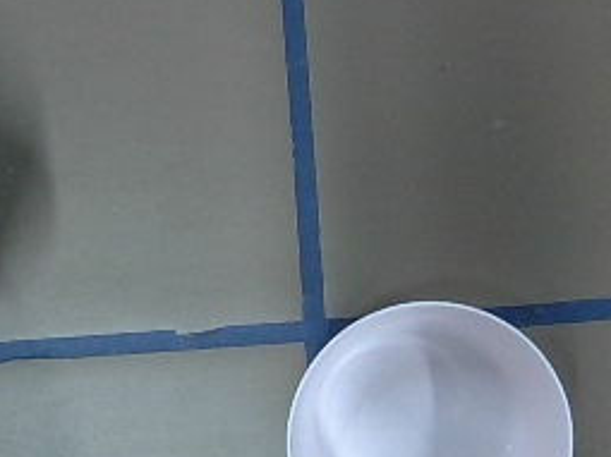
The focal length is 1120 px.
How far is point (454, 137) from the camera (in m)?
0.501
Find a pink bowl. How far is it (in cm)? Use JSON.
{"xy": [432, 443], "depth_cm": 51.2}
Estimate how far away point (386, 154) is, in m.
0.503
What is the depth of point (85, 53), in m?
0.504
